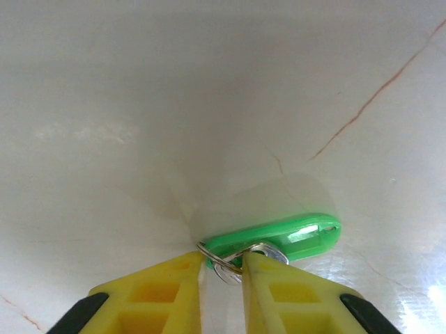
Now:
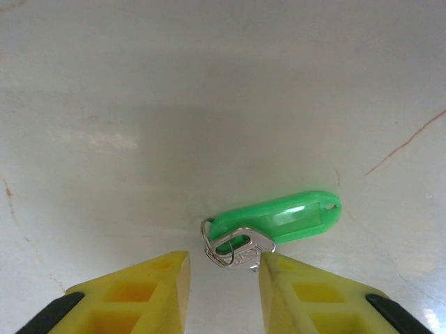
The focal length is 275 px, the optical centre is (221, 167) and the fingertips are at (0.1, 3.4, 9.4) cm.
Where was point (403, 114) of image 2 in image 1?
[345, 81]
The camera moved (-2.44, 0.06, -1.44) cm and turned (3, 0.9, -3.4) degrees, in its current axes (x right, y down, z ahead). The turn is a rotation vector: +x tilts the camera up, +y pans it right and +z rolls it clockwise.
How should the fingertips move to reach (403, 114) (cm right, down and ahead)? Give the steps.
Match in image 1: (345, 81)
Lens distortion: small
Corrected for the turn = (345, 81) rotated by (-3, -0.9, 3.4) degrees = (342, 104)
Disparity in x = 342 - 403 = -61 px
Pixels from centre = 342 - 221 = 121 px
Depth = (focal length * move right - pixels from centre * move ahead) / disparity = (275 * (-2.44) - 121 * (-1.44)) / (-61) = (-671 - (-174.24)) / (-61) = -496.76 / (-61) = 8.1 cm
Right of the camera = (x - centre x) * depth / focal length = (403 - 221) * 8.1 / 275 = 5.4 cm
Down from the camera = (y - centre y) * depth / focal length = (114 - 167) * 8.1 / 275 = -1.6 cm
Offset = (right, down, depth) - fingertips = (5.4, -1.6, 8.1) - (0.1, 3.4, 9.4) = (5.3, -5.0, -1.3) cm
Between the fingers? no
